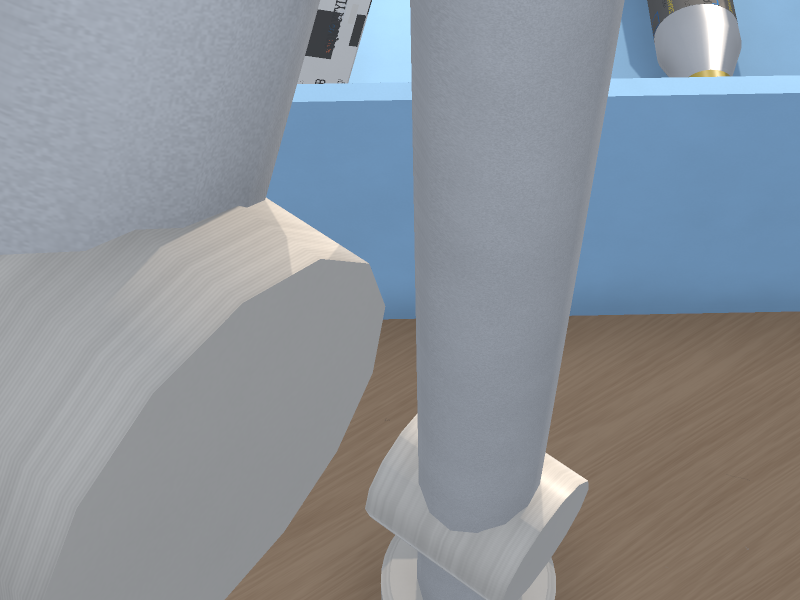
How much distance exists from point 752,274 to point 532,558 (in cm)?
23.9

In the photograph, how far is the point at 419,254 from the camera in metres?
0.349

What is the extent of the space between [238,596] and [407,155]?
0.215 meters

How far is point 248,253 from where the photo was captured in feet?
0.455

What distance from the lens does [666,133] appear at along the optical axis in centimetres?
56.4

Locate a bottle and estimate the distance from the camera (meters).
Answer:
[695, 37], 0.729 meters

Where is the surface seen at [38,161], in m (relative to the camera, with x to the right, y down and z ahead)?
(-0.036, -0.014, 0.131)

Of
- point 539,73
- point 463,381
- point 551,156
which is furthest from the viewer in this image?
point 463,381

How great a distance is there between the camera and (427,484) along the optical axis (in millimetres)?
465

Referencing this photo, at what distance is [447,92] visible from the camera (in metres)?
0.279

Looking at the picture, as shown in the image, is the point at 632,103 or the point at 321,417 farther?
the point at 632,103

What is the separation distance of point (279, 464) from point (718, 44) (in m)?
0.617

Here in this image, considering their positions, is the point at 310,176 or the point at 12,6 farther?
the point at 310,176

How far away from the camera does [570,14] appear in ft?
0.830

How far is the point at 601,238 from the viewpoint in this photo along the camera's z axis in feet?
2.061

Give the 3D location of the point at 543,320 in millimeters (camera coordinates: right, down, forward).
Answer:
(39, 6, 356)

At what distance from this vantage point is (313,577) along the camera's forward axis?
61.0 cm

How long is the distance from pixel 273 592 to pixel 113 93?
503mm
